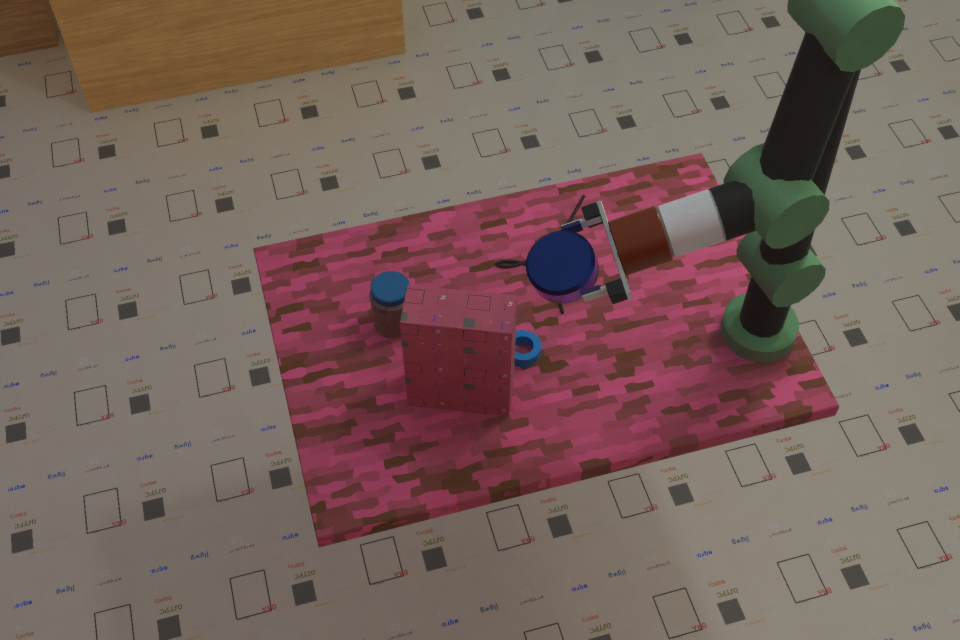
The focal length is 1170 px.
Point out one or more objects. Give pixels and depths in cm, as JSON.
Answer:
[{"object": "jar", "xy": [388, 302], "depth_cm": 169.1}, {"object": "box", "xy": [459, 349], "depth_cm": 156.4}]

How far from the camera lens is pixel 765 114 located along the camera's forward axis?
3.15m

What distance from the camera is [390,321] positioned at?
1.73 m

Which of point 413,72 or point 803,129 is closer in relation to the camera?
point 803,129

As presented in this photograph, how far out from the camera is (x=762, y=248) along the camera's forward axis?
5.243 ft

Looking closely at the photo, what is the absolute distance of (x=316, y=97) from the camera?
3.19 metres

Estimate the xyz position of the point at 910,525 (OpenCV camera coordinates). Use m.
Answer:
(0.898, 0.429, 2.437)

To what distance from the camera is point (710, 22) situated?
132.87 inches

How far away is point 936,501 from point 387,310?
4.587 ft

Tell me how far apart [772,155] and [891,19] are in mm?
191

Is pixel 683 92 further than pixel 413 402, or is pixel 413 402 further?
pixel 683 92

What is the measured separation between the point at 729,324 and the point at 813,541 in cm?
87.3

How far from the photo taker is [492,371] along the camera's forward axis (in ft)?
5.24

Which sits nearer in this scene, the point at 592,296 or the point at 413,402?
the point at 592,296

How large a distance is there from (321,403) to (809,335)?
56.39 inches

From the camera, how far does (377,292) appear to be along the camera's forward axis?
66.89 inches

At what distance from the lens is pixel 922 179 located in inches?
118.59

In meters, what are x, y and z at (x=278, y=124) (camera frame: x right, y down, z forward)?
(-0.541, -0.525, 3.133)
